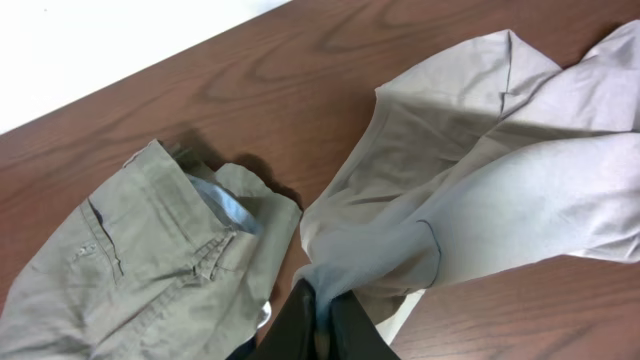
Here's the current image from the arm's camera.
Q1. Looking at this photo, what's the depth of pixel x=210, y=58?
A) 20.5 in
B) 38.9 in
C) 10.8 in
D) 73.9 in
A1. A

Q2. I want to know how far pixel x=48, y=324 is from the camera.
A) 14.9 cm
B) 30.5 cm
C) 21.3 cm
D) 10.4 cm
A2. B

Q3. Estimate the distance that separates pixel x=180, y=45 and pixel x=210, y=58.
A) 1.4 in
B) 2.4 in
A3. B

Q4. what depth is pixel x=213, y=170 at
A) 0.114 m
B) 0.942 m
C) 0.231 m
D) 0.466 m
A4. D

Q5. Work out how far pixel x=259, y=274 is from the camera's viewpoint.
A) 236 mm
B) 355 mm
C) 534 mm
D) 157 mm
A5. B

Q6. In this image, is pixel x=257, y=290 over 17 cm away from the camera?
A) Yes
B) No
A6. A

